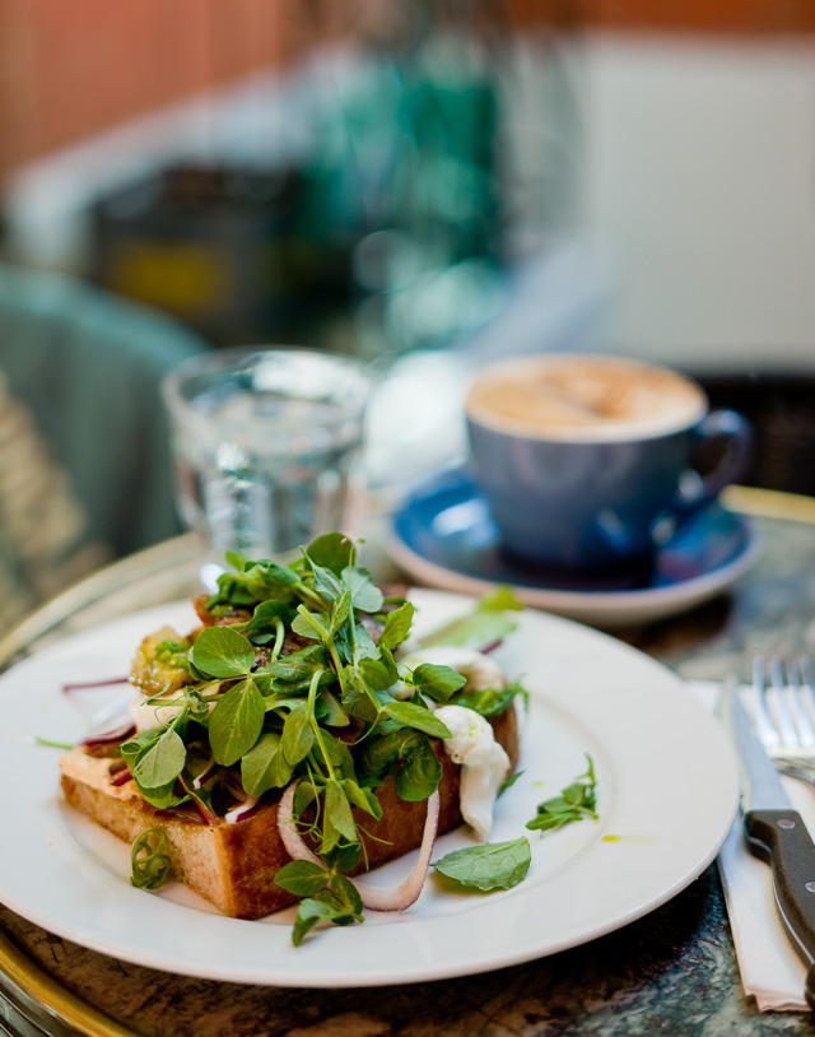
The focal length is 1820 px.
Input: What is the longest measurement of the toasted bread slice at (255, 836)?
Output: Around 0.133m long.
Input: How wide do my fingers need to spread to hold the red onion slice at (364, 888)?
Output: The red onion slice at (364, 888): about 0.046m.
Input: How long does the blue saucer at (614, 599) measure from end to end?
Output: Looks like 0.151m.
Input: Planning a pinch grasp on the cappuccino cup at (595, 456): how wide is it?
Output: Approximately 0.091m.
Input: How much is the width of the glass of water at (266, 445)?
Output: I'd estimate 0.088m.
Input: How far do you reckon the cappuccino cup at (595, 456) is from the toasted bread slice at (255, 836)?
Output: Around 0.278m, point to point.
